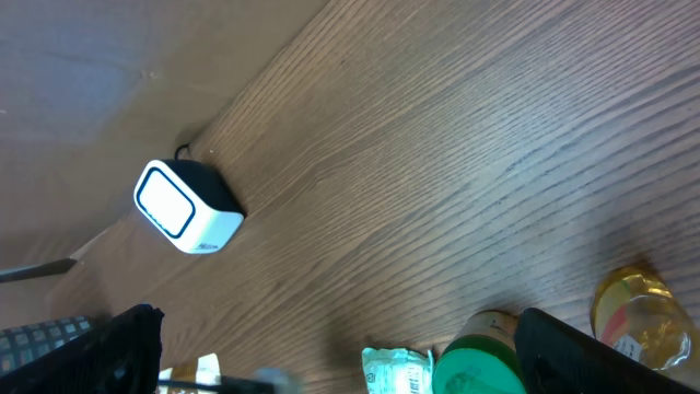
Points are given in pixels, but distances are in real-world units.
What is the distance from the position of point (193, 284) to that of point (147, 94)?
0.295m

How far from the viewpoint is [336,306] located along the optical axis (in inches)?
16.06

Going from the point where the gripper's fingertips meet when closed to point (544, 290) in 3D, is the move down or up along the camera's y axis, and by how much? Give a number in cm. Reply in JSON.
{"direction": "down", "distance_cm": 4.4}

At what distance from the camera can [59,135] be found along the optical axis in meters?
0.426

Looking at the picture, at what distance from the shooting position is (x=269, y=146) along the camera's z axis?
45.5 centimetres

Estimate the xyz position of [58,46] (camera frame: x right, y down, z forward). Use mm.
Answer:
(-262, -136, 320)

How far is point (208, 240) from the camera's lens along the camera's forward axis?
0.474m

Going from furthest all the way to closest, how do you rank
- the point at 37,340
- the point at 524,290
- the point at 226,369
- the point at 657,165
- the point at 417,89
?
the point at 37,340, the point at 226,369, the point at 417,89, the point at 524,290, the point at 657,165

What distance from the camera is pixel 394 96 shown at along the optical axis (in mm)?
358

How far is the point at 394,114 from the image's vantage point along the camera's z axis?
358mm

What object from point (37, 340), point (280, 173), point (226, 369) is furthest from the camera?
point (37, 340)

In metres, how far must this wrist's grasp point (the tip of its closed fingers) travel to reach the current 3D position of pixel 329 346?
0.351

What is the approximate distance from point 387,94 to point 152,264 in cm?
51.6

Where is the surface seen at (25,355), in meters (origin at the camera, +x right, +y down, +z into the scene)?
(-0.527, 0.262, 0.578)

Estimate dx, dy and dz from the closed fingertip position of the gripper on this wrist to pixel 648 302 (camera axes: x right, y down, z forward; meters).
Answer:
(0.180, 0.029, 0.115)

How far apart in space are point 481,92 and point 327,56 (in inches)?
7.05

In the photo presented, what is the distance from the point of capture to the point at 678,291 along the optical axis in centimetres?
24.6

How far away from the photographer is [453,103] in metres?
0.326

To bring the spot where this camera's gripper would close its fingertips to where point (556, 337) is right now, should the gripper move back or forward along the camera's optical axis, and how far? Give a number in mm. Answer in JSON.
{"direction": "back", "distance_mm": 17}

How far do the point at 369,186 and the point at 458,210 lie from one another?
9.7 cm

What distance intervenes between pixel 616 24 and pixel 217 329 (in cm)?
57.9

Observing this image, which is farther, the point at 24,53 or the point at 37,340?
the point at 37,340

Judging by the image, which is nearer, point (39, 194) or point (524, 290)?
point (524, 290)

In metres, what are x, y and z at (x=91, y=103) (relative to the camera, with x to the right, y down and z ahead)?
(-0.290, -0.104, 0.398)

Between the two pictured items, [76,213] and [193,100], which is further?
[76,213]

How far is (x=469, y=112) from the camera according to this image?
0.318 m

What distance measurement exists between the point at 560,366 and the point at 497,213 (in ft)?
0.816
